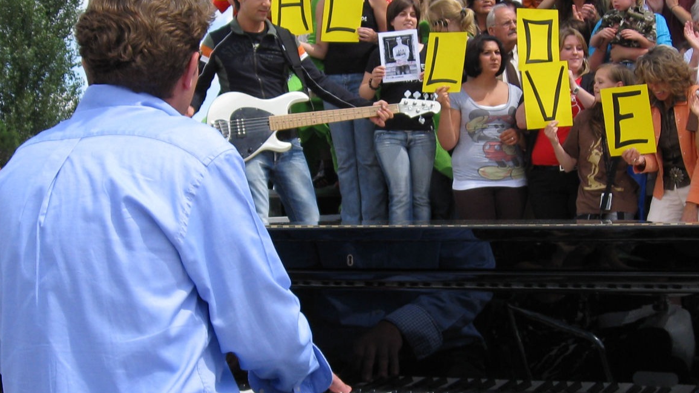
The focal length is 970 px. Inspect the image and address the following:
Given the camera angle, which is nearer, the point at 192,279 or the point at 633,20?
the point at 192,279

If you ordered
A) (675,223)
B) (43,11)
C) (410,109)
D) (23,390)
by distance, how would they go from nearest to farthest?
(23,390) < (675,223) < (410,109) < (43,11)

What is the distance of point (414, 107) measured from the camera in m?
6.03

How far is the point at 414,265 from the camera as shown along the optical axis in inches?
109

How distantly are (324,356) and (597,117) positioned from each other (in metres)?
4.24

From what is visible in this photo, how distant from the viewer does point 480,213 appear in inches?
254

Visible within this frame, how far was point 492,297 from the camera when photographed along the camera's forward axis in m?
2.68

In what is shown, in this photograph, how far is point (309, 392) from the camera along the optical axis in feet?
7.66

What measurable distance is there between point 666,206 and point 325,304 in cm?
383

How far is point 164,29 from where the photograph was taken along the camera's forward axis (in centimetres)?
208

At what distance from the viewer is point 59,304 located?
76.1 inches

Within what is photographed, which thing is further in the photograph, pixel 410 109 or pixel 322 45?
pixel 322 45

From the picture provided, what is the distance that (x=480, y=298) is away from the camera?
269 centimetres

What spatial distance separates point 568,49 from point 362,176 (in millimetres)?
1713

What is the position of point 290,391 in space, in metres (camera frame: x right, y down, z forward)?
(-0.14, 0.45, 2.25)

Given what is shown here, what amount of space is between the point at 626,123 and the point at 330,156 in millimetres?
3372

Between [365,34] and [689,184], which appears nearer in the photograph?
[689,184]

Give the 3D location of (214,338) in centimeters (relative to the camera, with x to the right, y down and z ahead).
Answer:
(-29, 30, 209)

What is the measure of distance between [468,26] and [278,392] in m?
5.47

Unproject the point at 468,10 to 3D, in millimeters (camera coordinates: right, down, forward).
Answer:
(905, -1411, 7411)

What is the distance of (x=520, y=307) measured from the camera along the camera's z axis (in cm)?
266

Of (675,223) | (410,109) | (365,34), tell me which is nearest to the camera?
(675,223)

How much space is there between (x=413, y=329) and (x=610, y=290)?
57 cm
